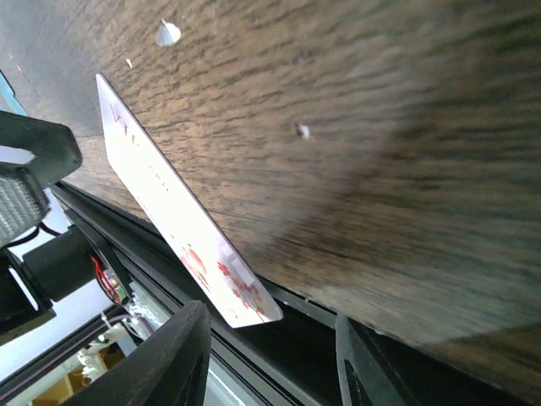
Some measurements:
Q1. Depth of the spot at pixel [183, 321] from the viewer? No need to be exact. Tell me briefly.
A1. Maybe 79 mm.

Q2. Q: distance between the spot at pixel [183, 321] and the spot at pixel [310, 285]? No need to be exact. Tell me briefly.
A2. It's about 34 mm.

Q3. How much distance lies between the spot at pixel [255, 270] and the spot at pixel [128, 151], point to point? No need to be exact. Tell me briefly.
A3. roughly 62 mm

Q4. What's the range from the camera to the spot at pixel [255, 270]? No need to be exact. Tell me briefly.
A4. It's 84 mm away.

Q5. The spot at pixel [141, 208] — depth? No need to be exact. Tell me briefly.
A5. That's 141 mm.

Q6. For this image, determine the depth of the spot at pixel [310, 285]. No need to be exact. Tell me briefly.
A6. Around 67 mm.

